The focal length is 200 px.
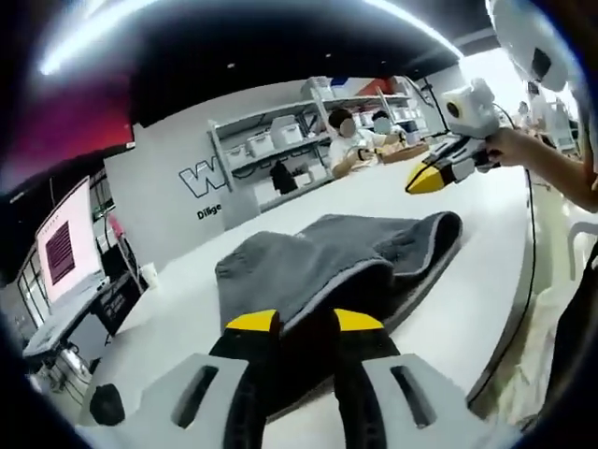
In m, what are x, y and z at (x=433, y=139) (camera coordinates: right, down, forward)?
(1.362, -0.886, 1.600)

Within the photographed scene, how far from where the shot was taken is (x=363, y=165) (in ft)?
4.87

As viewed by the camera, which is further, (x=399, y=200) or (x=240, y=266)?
(x=399, y=200)

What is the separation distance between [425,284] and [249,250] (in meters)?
0.31

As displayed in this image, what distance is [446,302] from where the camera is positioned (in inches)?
5.18

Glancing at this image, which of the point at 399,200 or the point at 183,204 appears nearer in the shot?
the point at 399,200

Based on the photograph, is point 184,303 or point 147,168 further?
point 147,168

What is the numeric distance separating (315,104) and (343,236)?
2.81 m

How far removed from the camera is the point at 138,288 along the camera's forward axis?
1.95 meters

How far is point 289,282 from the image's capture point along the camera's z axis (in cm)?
21.8

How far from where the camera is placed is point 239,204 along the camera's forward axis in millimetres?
2054

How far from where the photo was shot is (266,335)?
0.259 ft

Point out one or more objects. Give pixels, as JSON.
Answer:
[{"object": "white table", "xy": [186, 281]}, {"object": "grey towel", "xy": [327, 256]}]

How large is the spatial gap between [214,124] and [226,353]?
2.55 metres

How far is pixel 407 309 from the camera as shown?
0.15 m

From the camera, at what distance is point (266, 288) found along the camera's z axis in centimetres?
23.8

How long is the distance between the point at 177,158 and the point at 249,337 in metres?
3.15

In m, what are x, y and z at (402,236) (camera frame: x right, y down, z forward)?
(0.123, 0.014, 0.222)
